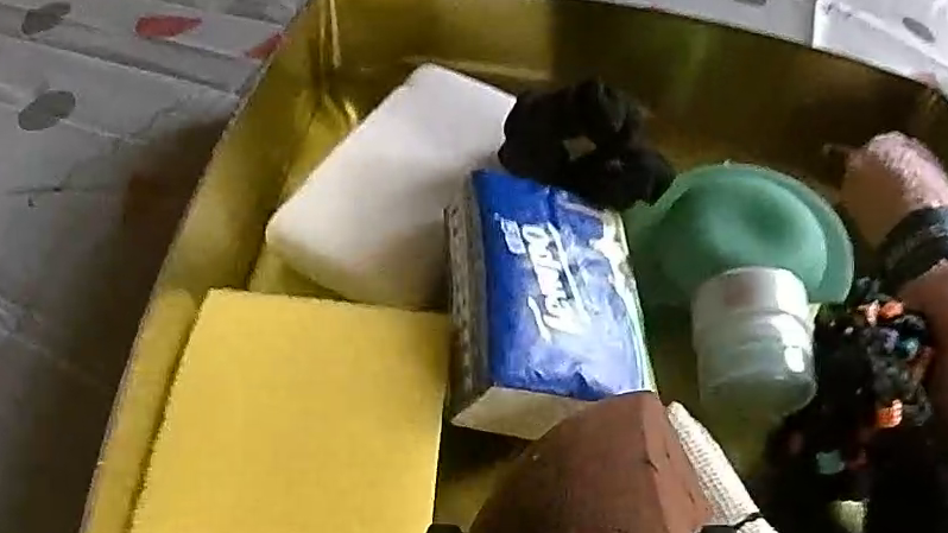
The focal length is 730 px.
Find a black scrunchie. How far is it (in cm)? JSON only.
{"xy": [577, 139], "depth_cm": 22.1}
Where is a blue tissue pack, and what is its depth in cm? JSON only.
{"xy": [544, 305], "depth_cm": 18.6}
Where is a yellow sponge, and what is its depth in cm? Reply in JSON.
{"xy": [286, 497], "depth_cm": 14.5}
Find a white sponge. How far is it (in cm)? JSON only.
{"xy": [359, 224], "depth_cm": 21.5}
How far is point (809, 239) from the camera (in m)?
0.223
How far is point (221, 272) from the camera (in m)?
0.190
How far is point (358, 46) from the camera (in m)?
0.270
